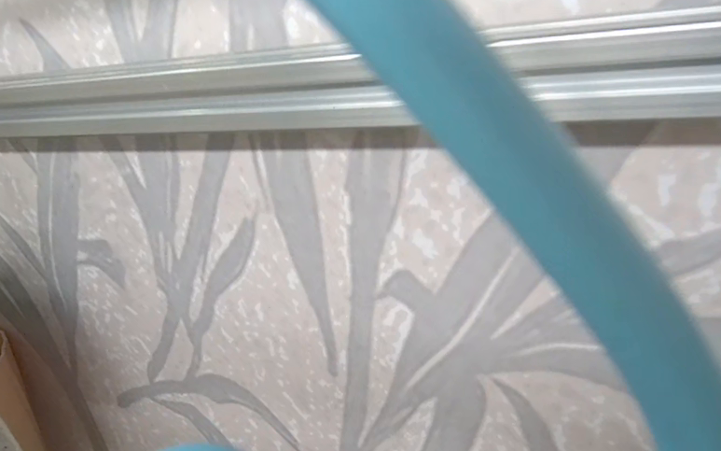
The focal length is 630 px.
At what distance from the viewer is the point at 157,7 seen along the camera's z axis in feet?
1.20

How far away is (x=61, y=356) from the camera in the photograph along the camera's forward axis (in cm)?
56.2

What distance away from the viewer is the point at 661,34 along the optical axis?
23.0 centimetres

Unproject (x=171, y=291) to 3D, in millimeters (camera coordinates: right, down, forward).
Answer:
(-140, 47, 458)

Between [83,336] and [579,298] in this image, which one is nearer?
[579,298]

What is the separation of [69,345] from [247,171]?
28.6cm

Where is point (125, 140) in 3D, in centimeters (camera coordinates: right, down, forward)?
(-15.4, -4.9, 41.8)

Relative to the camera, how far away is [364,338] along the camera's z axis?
1.289ft

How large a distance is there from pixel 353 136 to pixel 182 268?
17.5cm

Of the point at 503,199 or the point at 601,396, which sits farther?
the point at 601,396

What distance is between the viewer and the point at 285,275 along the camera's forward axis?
0.40m

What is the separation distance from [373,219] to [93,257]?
0.816 feet

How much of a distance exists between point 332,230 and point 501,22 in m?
0.14

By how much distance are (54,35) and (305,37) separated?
0.591ft

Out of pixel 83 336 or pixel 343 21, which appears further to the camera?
pixel 83 336

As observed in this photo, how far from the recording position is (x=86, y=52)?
40.2cm

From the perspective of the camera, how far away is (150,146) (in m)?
0.41

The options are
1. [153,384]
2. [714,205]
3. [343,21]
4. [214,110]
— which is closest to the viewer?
[343,21]

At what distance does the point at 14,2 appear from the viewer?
41.2 centimetres

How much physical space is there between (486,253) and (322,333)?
128 mm

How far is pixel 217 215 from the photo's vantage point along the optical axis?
0.41m

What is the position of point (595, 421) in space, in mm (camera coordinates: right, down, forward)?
(129, 102, 341)

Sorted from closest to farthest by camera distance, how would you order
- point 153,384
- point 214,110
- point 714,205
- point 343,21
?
point 343,21 < point 714,205 < point 214,110 < point 153,384
